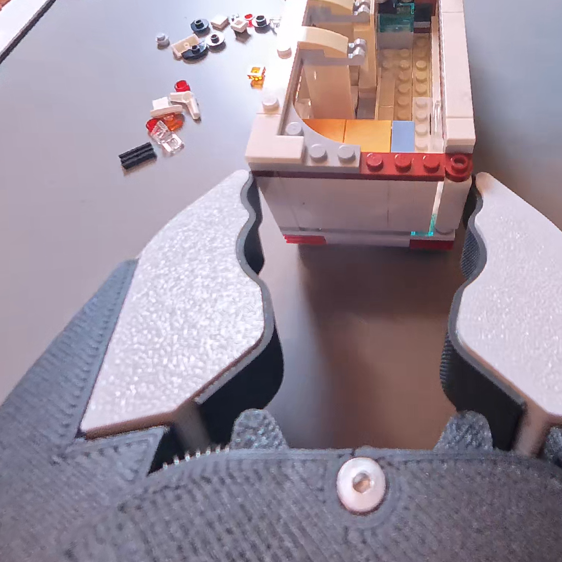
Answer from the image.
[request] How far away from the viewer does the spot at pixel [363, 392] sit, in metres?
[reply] Its depth is about 0.152 metres.
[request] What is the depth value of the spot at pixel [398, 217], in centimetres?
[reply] It's 13.2 centimetres away.
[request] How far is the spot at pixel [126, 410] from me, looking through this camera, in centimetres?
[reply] The camera is 7.2 centimetres from the spot at pixel [126, 410].
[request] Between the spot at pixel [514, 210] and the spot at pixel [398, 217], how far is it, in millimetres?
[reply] Looks like 42 millimetres.
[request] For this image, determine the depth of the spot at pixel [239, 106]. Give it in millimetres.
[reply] About 214 millimetres from the camera.
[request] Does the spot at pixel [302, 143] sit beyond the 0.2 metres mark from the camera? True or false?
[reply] false
